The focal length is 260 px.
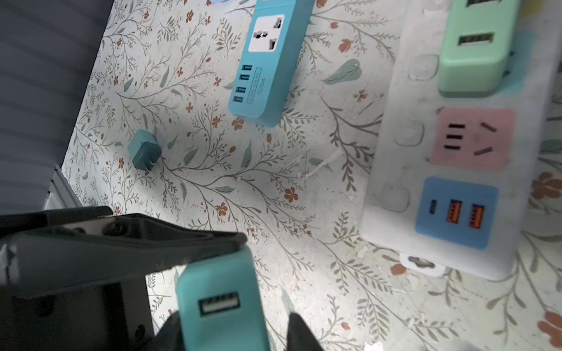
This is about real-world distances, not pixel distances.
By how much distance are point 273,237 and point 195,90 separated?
0.217m

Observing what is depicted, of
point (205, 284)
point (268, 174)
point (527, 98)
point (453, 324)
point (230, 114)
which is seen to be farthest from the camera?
point (230, 114)

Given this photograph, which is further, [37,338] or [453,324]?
[453,324]

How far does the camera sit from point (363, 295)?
22.1 centimetres

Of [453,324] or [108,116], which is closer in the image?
[453,324]

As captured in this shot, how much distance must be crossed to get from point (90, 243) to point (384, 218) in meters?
0.175

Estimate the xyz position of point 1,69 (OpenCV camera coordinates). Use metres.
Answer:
(-0.544, -0.196, 0.425)

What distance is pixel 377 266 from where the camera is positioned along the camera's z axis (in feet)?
0.719

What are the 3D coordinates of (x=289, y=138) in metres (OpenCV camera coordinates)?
(0.007, -0.034, 0.269)

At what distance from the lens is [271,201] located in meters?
0.270

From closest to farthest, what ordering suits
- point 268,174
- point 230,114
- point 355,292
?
point 355,292 → point 268,174 → point 230,114

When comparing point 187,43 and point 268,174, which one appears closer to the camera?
point 268,174

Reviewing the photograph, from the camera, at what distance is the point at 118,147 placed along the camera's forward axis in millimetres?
427

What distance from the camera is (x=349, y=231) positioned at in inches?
9.14

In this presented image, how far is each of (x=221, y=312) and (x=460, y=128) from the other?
0.176 m

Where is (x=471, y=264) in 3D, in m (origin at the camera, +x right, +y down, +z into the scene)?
(0.106, 0.047, 0.170)

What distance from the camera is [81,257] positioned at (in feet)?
0.260

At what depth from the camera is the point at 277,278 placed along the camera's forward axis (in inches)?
10.05

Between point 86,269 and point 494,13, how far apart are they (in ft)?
0.661

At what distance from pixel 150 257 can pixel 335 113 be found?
0.207m

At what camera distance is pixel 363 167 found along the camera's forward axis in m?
0.234

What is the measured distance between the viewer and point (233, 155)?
0.301m

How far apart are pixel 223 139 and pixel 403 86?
19.1 cm
